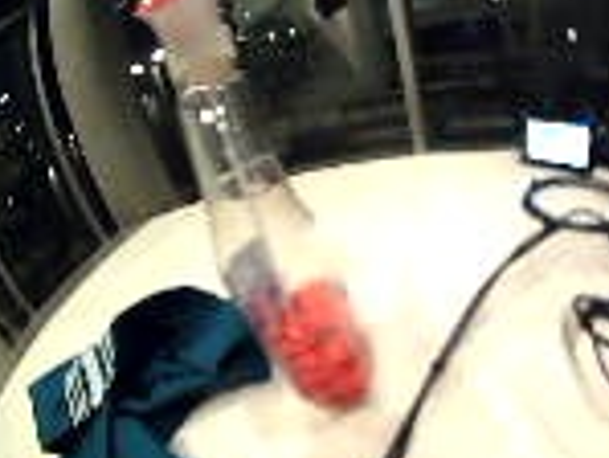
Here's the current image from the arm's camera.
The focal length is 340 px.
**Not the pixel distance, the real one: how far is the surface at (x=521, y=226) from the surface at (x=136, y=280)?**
59.8 cm

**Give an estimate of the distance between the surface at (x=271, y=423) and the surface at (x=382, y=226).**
26.9 cm

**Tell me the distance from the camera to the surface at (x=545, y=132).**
40.8 cm

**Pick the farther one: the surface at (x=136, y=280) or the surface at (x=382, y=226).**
The surface at (x=136, y=280)

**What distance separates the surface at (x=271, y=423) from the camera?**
22.2 cm

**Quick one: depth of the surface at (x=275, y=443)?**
20.7 cm

